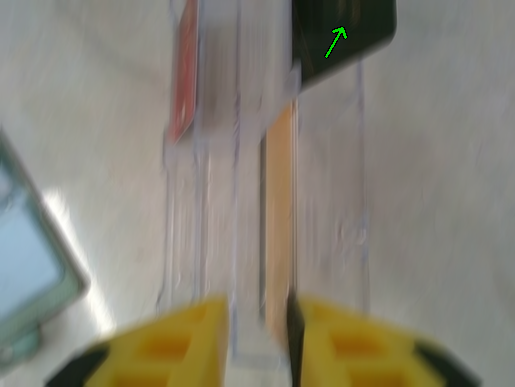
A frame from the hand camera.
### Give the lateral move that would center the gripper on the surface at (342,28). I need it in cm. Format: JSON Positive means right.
{"right_cm": 3.0}

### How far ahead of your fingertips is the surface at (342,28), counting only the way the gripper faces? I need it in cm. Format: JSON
{"result_cm": 5.8}

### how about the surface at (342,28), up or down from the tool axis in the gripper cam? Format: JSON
{"result": "up"}

